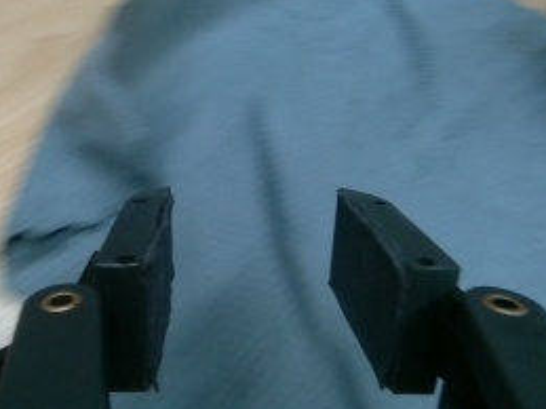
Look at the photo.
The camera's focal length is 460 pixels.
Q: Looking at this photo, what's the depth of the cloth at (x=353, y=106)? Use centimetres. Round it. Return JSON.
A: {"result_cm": 17}
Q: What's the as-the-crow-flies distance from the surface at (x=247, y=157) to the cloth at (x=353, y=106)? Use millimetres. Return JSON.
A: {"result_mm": 46}
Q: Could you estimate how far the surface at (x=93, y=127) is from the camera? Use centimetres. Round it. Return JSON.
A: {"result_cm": 15}
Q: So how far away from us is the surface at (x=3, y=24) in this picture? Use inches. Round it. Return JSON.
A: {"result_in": 7}
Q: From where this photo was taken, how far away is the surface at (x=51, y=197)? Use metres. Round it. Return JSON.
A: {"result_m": 0.14}
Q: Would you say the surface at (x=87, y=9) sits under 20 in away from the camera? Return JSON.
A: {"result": true}
